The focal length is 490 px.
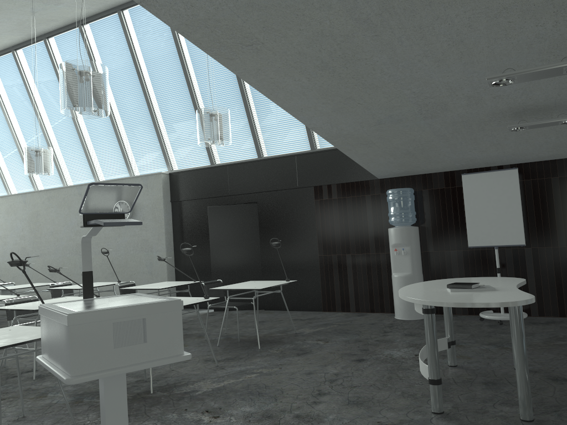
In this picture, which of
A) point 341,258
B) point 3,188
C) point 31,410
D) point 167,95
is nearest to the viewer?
point 31,410

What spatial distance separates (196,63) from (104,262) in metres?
4.31

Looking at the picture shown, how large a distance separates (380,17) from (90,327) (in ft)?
8.53

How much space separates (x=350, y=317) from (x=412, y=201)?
187 centimetres

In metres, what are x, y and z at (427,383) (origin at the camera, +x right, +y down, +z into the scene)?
(1.13, 1.34, 3.84)

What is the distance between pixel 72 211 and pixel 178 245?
2.73 m

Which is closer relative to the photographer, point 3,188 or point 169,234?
point 169,234

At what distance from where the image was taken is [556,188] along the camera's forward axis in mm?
6179

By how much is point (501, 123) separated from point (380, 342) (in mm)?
2633

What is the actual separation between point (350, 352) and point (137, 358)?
3194 millimetres

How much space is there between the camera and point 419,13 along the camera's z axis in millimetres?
3221

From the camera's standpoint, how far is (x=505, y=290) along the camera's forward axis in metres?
3.40

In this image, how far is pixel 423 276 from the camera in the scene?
6946 millimetres

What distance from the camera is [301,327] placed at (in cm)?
650

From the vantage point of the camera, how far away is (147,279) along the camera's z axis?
361 inches

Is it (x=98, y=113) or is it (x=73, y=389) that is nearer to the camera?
(x=98, y=113)

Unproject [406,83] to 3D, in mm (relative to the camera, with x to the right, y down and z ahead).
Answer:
(1047, -1104, 4193)

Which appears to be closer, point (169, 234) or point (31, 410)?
point (31, 410)

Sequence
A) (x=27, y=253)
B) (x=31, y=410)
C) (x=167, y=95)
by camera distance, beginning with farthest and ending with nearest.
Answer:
(x=27, y=253) > (x=167, y=95) > (x=31, y=410)

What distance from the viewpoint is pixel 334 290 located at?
7.59m

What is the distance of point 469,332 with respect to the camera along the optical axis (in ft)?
18.3

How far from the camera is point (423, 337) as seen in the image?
547 cm

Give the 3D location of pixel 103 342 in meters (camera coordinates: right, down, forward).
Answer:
(-0.77, 0.56, 2.09)
